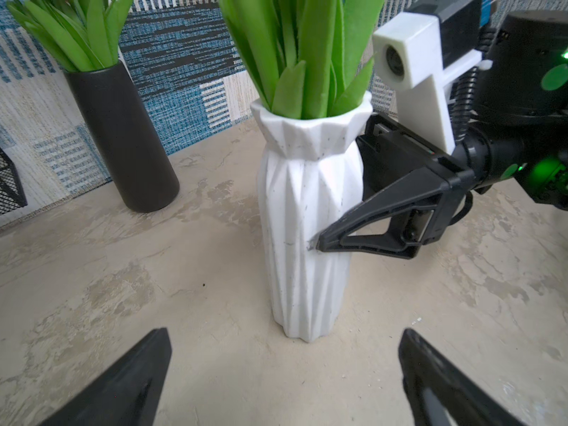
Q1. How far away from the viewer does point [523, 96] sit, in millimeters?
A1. 167 millimeters

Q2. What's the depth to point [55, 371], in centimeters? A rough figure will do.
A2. 26 centimeters

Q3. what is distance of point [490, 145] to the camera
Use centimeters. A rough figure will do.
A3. 19 centimeters

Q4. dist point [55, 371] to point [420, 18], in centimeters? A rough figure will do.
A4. 44 centimeters

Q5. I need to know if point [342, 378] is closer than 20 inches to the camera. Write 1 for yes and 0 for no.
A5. 1

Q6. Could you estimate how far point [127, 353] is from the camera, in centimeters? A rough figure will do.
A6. 8 centimeters

